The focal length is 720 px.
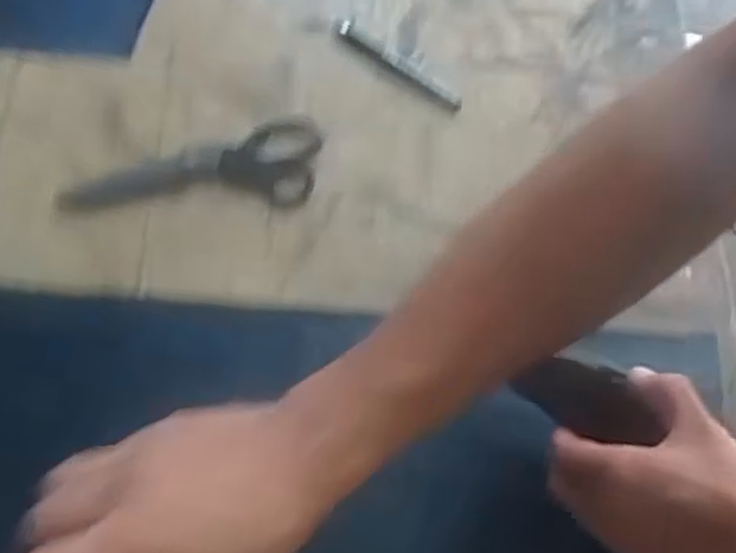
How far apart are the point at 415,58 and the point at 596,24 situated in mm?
164

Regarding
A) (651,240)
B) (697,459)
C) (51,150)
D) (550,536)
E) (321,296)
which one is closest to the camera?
(651,240)

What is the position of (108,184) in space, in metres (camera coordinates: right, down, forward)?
(-0.203, -0.072, 0.575)

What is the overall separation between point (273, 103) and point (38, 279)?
226mm

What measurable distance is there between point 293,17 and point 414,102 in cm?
14.2

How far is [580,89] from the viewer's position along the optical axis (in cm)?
58.9

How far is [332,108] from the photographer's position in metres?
0.595

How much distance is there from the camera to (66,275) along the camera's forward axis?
0.545m

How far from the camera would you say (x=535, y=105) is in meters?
0.584

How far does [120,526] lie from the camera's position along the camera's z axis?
0.311 meters

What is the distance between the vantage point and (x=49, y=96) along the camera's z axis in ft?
1.998

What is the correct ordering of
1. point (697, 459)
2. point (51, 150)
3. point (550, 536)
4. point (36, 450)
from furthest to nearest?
point (36, 450), point (51, 150), point (550, 536), point (697, 459)

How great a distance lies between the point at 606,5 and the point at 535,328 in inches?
16.83

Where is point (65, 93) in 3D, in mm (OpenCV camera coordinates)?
(-249, -151, 608)

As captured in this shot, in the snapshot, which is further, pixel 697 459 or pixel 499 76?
pixel 499 76

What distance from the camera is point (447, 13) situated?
0.628 metres

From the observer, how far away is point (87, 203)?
0.571 m

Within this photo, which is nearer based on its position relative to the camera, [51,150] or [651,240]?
[651,240]

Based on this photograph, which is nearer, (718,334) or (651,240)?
(651,240)

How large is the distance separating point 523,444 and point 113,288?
1.041 feet

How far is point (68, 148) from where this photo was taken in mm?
590

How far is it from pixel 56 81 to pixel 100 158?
0.088m

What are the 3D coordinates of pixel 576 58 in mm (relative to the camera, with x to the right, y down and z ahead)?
(178, -185, 605)
